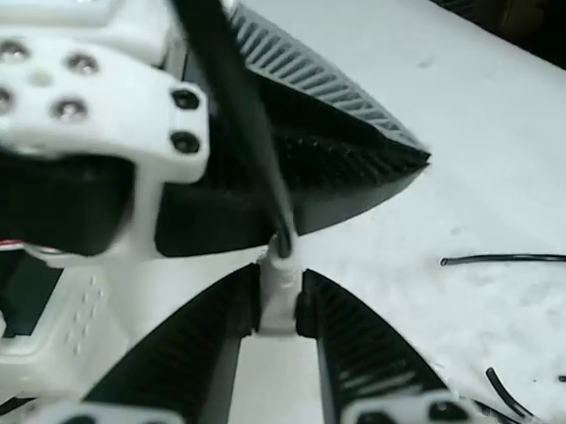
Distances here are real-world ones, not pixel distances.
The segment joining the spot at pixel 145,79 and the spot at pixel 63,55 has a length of 1.3 centimeters.
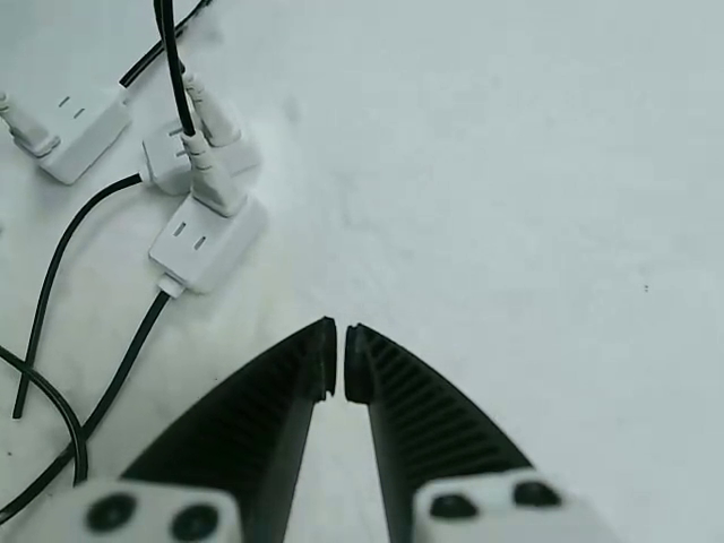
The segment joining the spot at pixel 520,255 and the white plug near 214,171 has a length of 13.0 centimeters.
